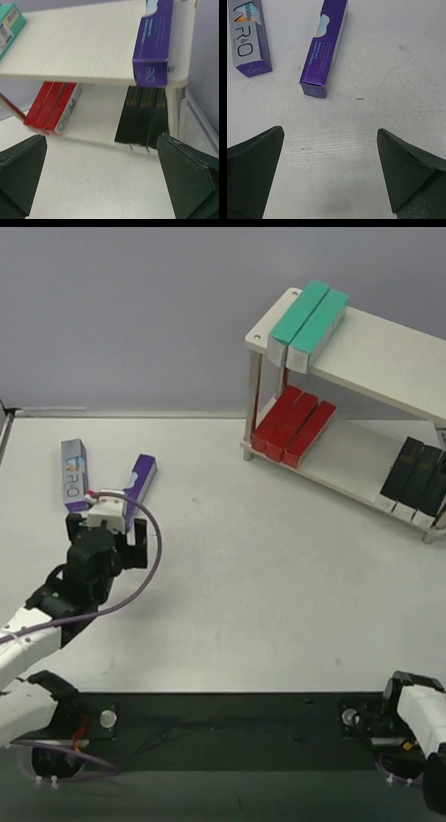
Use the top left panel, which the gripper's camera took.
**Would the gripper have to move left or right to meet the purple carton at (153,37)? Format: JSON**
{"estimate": "right"}

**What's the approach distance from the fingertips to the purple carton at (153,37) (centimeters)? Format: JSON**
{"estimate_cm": 13.5}

